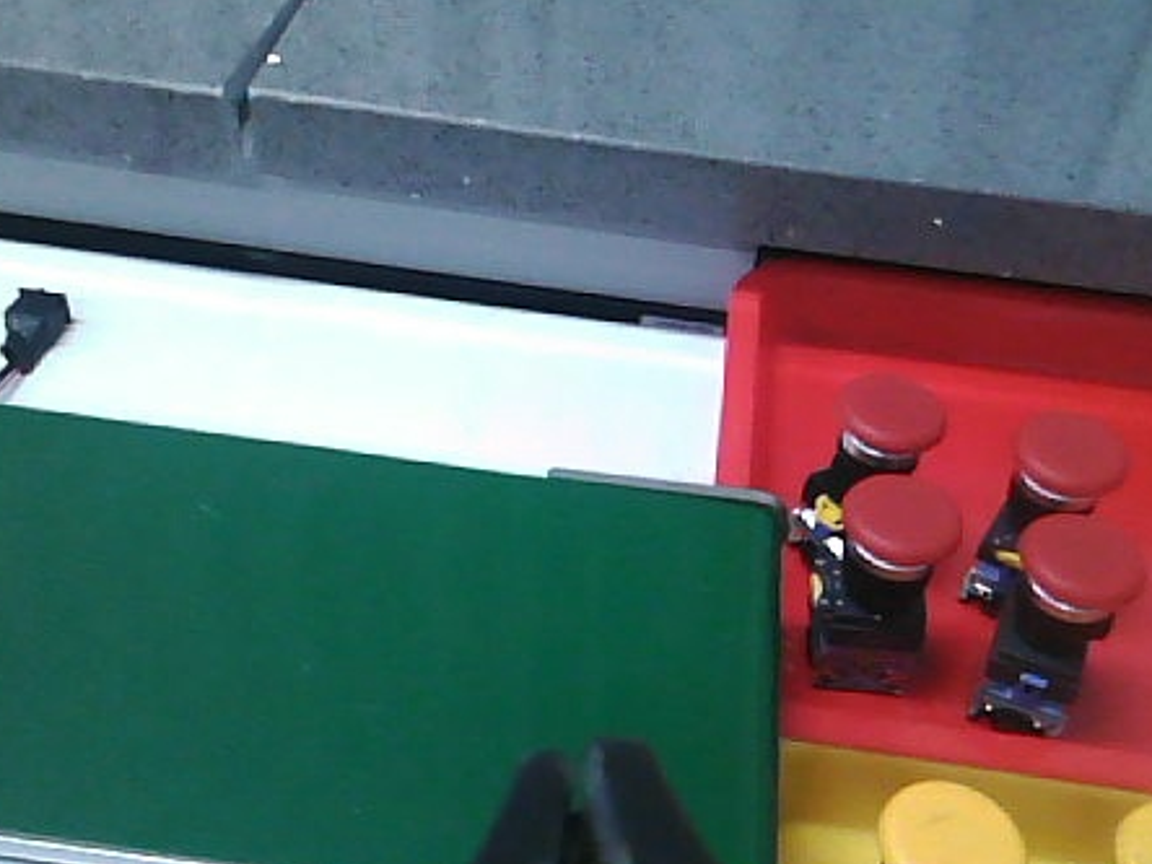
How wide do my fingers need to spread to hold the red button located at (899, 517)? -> approximately 1.4 inches
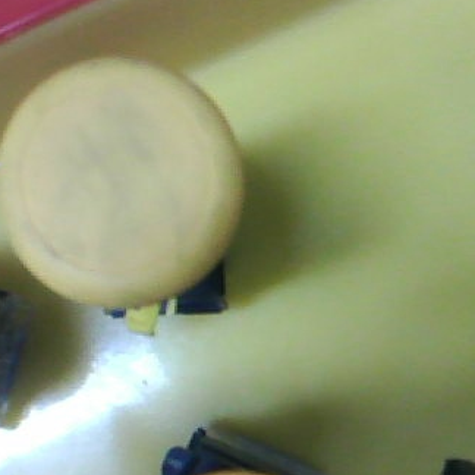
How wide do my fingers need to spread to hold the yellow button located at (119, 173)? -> approximately 1.5 inches
